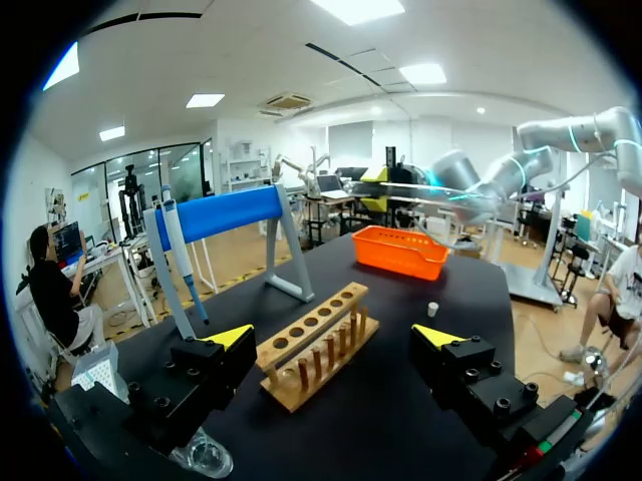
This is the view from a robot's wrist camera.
As for the bin at (396, 263) and the spot at pixel (275, 114), the farther away is the spot at pixel (275, 114).
Between the spot at pixel (276, 210) and the spot at pixel (223, 173), the lens is nearest to the spot at pixel (276, 210).
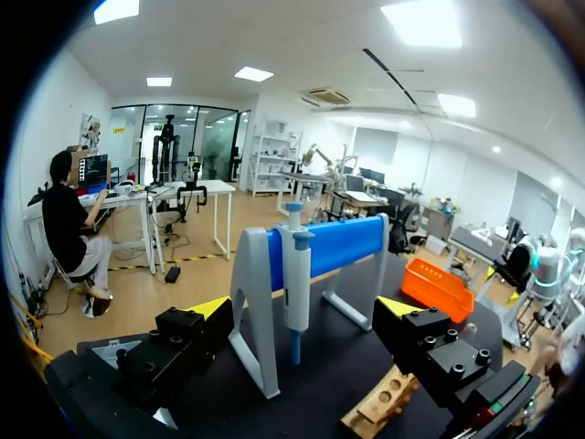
As for the pipette at (294, 274) and the spot at pixel (322, 129), the farther away is the spot at pixel (322, 129).
Between the spot at pixel (278, 236) and the spot at pixel (304, 95), the lens is nearest to the spot at pixel (278, 236).
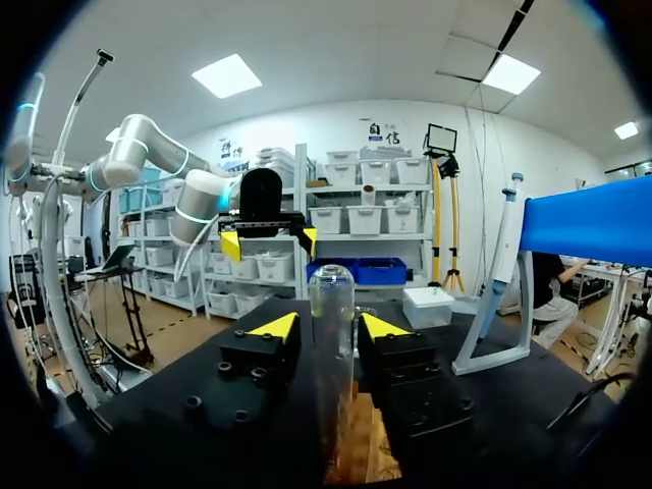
As for the spot at pixel (421, 185) and the spot at pixel (399, 156), the farther away is the spot at pixel (399, 156).
Between the spot at pixel (215, 262) and the spot at pixel (306, 55), the lens is nearest to the spot at pixel (306, 55).
